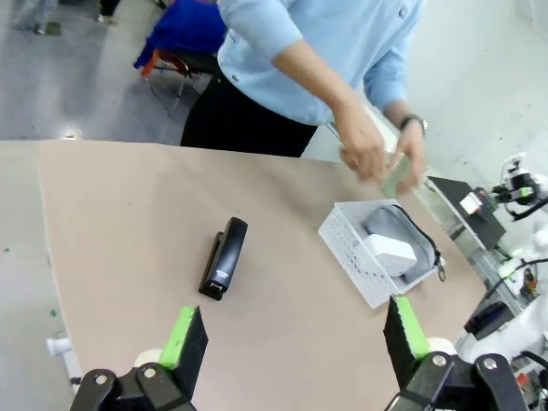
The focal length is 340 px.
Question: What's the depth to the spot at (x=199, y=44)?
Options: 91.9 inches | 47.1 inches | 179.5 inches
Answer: 91.9 inches

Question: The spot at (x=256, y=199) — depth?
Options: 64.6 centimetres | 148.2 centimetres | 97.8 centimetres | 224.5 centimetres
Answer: 64.6 centimetres

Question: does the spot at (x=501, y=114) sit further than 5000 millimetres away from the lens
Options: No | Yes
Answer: No

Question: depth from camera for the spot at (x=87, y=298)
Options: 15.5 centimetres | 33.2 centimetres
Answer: 33.2 centimetres

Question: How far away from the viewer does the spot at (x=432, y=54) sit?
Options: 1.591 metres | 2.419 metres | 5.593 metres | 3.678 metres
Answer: 2.419 metres

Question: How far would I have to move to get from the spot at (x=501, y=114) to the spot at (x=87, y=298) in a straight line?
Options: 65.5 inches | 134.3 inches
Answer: 134.3 inches

